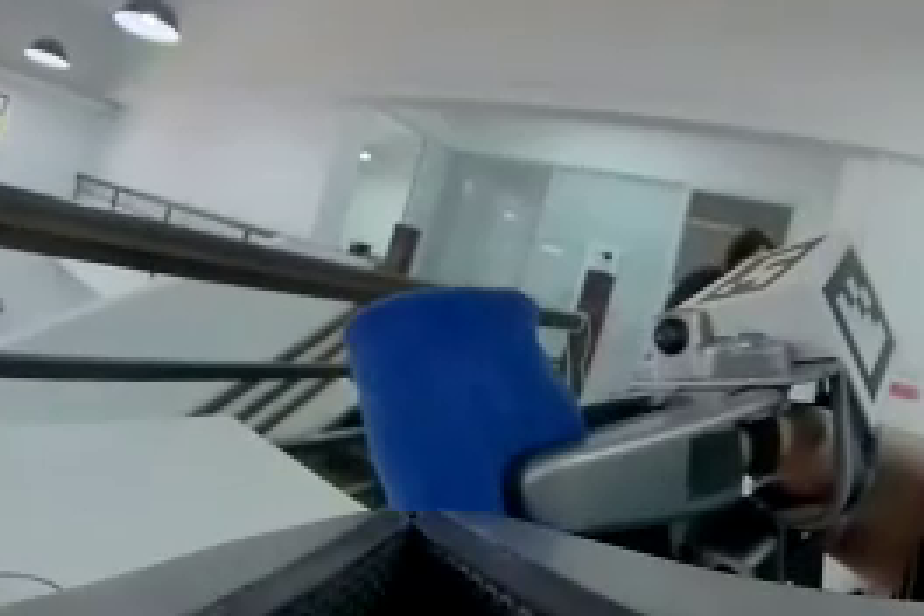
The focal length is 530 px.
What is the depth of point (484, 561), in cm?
8.6
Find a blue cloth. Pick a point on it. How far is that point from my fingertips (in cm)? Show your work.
Where the fingertips would meet: pixel (436, 498), depth ≈ 11.0 cm
Blue cloth: pixel (460, 393), depth ≈ 14.8 cm
Ahead = object depth - fingertip depth = 14.8 - 11.0 = 3.8 cm
Right of the fingertips ≈ 0.9 cm
Down from the fingertips ≈ -1.4 cm
Distance = √(ahead² + right² + down²) = √(3.8² + 0.9² + (-1.4)²) = 4.1 cm
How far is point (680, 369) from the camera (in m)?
0.21
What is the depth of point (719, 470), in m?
0.14
